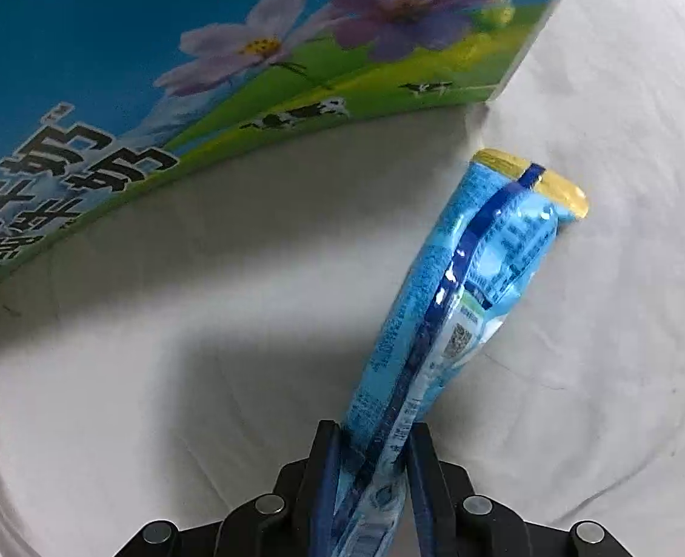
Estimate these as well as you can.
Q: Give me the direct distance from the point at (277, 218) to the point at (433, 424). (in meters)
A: Looks like 0.093 m.
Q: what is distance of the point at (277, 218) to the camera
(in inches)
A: The point at (277, 218) sits about 5.2 in away.
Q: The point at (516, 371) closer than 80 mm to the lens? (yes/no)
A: No.
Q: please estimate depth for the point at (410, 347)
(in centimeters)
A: That's 9.7 cm.
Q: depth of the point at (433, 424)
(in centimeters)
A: Estimated at 12.5 cm.
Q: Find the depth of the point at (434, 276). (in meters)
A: Approximately 0.097 m.
